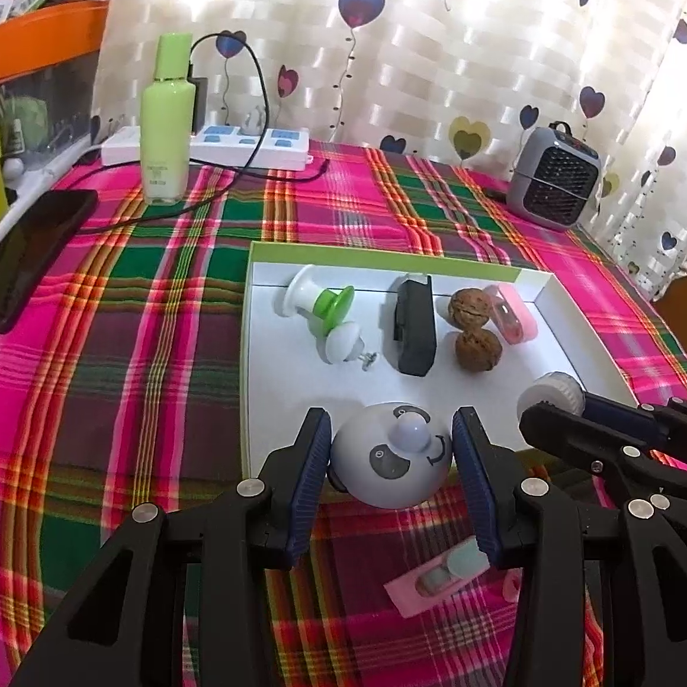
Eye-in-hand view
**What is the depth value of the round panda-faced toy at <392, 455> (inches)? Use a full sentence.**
The round panda-faced toy at <392, 455> appears at a camera distance of 4 inches.

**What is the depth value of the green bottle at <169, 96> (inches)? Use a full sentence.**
The green bottle at <169, 96> appears at a camera distance of 8 inches.

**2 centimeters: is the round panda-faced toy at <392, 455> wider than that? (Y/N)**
Y.

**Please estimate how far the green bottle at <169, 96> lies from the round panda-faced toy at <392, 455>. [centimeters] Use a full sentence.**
The green bottle at <169, 96> and the round panda-faced toy at <392, 455> are 29 centimeters apart.

